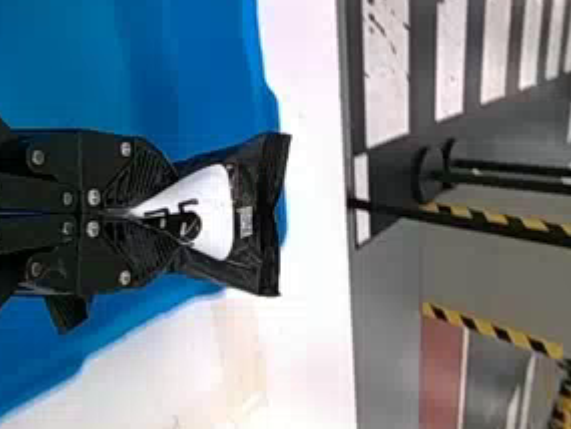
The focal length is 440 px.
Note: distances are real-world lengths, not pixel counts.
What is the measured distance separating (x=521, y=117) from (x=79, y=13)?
166.55 inches

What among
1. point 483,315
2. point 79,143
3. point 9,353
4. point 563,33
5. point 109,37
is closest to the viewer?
point 79,143

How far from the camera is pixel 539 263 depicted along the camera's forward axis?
2.096 meters

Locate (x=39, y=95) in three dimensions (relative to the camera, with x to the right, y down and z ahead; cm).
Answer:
(-14.2, -6.9, 26.0)

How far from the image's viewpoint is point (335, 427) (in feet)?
1.905

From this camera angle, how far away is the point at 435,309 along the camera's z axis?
8.497ft

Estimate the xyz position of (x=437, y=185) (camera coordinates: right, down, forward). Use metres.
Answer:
(0.904, -0.173, 2.516)

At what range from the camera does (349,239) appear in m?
1.940

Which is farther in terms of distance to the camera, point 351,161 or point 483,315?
point 483,315

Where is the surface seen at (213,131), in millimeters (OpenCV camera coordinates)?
(-51, -60, 315)

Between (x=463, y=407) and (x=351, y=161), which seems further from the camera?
(x=463, y=407)

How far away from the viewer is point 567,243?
130.6 cm

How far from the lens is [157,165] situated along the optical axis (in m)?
0.175

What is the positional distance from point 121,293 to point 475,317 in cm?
252.9

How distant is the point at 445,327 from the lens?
3.052 meters

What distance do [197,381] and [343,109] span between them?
4.931ft

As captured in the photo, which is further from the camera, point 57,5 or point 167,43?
point 167,43

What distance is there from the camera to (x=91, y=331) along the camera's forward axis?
236 millimetres

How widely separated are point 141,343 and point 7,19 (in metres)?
0.231

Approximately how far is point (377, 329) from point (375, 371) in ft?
0.869

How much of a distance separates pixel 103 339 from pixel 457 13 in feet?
8.827

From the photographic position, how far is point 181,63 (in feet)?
1.016

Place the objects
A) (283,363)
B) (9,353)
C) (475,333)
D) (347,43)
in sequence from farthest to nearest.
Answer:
(475,333) > (347,43) > (283,363) > (9,353)
